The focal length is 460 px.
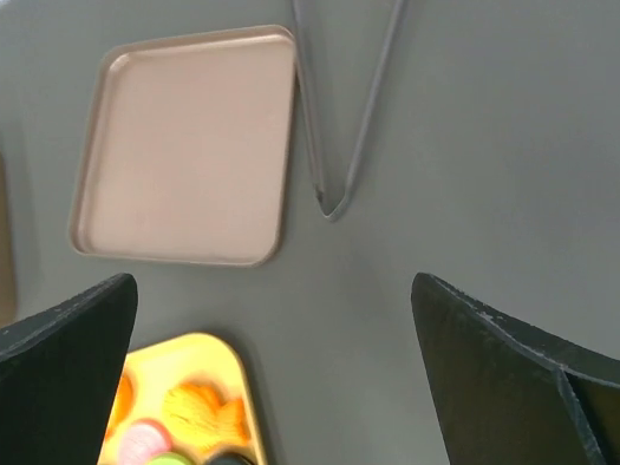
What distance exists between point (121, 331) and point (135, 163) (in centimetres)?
27.5

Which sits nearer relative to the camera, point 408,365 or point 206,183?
point 408,365

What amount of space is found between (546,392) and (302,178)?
0.264 m

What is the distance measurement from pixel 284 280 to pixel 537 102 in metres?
0.200

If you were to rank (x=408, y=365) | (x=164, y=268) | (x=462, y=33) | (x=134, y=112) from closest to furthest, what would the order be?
(x=408, y=365)
(x=462, y=33)
(x=164, y=268)
(x=134, y=112)

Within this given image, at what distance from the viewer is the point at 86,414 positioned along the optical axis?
4.30 inches

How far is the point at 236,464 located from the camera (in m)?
0.289

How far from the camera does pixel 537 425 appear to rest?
81 mm

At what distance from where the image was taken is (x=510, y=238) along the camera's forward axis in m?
0.285

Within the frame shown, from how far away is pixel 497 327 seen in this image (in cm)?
10.3

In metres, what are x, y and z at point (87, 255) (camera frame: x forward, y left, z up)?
(0.371, 0.183, -0.019)

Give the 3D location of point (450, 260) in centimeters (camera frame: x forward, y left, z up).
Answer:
(29.3, -8.7, -1.7)

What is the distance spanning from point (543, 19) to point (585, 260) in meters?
0.158

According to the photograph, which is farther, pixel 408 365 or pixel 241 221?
pixel 241 221

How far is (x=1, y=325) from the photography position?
1.239ft

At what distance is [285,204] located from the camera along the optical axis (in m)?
0.332

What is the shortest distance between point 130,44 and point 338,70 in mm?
197

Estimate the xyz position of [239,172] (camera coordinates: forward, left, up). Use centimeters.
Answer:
(34.7, 5.4, 4.5)

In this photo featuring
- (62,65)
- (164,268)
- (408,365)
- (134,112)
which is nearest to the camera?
(408,365)

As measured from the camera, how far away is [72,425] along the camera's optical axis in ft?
0.335

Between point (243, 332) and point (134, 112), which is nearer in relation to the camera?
point (243, 332)

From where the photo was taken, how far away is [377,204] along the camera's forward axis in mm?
313

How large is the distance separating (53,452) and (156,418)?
0.253 meters
